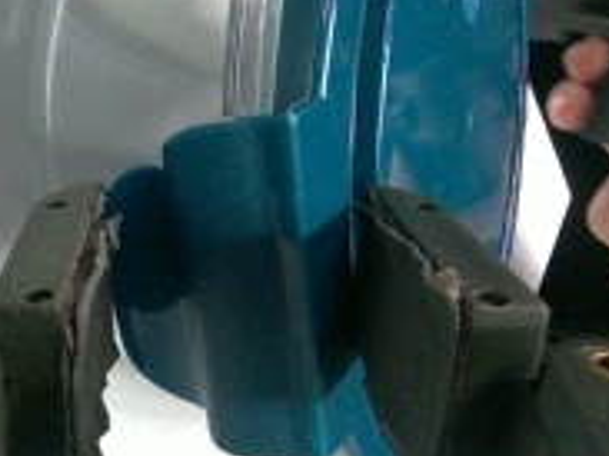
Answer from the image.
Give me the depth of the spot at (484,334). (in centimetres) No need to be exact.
Approximately 7cm
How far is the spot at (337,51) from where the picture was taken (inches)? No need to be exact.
Approximately 4in
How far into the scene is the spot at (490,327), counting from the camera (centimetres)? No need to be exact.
Approximately 7cm
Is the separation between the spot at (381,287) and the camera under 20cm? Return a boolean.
True
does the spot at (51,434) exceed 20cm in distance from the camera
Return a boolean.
False
